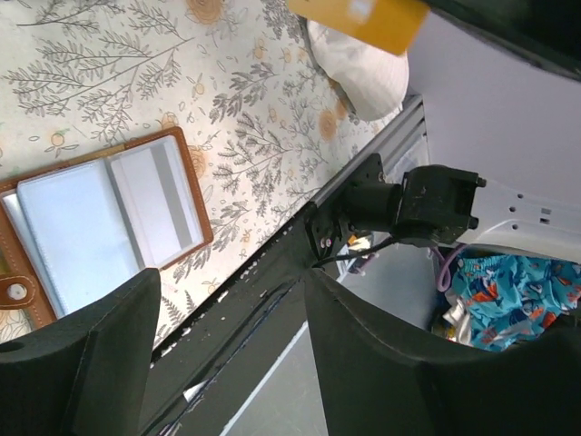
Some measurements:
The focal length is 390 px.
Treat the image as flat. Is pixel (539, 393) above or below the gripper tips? Below.
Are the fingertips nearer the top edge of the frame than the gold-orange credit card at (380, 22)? No.
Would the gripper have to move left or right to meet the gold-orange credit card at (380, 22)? Right.
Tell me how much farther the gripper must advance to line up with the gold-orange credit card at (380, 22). Roughly 6.2 cm.
